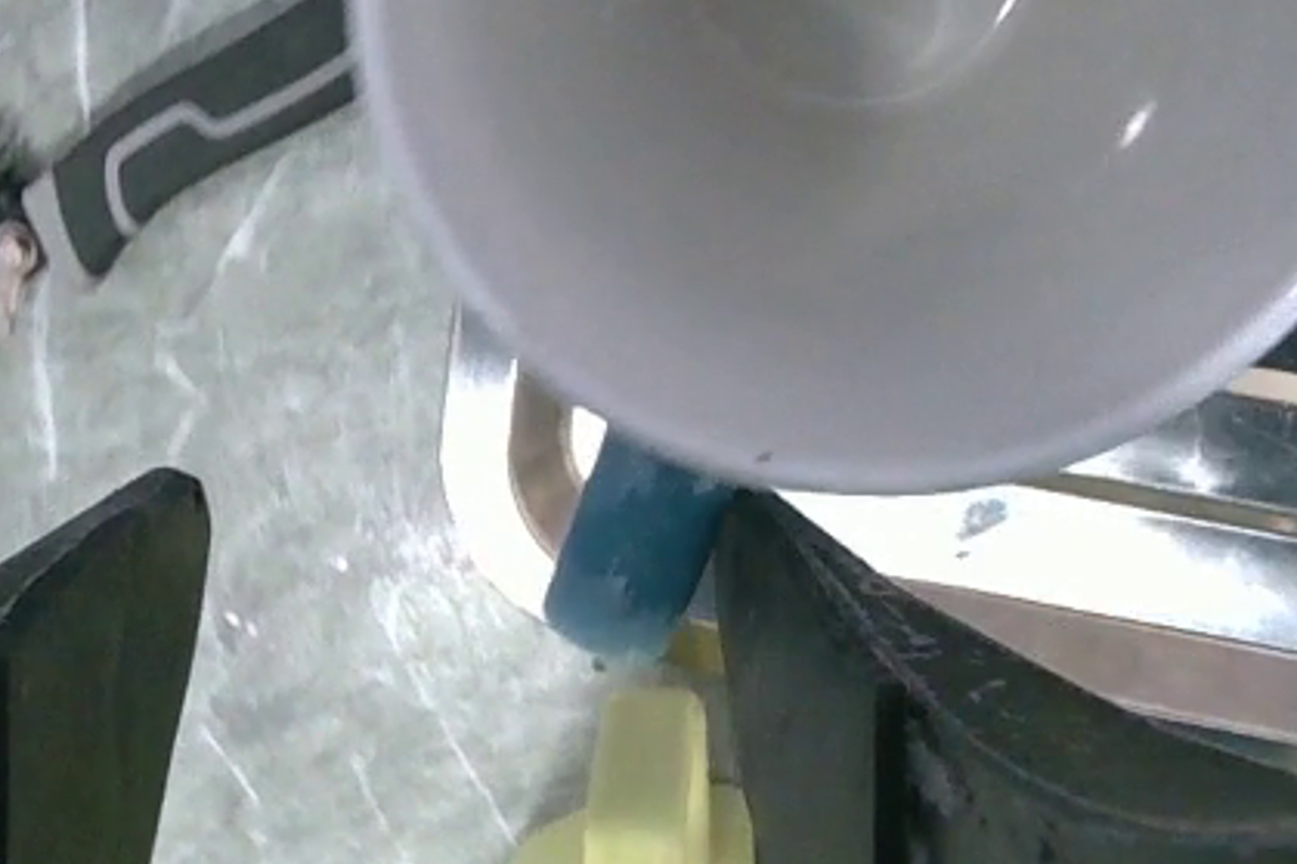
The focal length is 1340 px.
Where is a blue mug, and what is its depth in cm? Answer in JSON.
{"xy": [636, 543], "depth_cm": 13.9}
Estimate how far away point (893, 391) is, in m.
0.115
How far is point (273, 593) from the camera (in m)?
0.256
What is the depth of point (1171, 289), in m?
0.110
